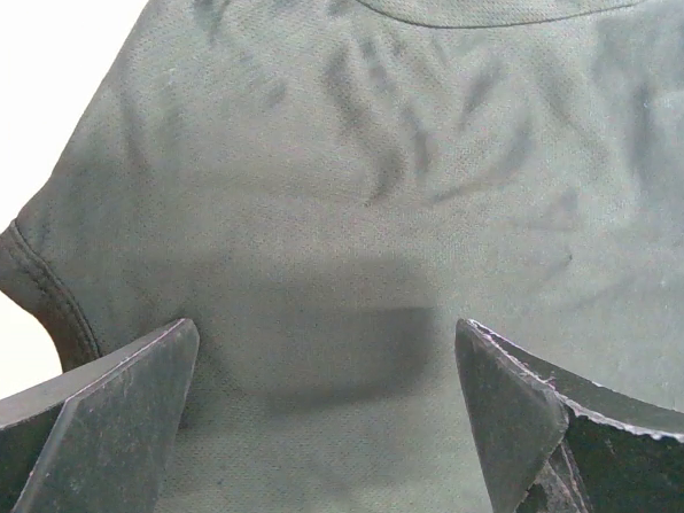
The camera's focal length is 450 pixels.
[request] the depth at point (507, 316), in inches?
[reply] 6.7 in.
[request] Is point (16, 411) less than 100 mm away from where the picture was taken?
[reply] Yes.
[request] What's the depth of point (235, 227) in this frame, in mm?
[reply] 152 mm.
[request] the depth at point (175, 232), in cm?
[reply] 14.9 cm.
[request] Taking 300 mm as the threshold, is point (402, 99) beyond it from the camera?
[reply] No.
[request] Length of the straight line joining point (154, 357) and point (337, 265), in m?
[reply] 0.068 m.
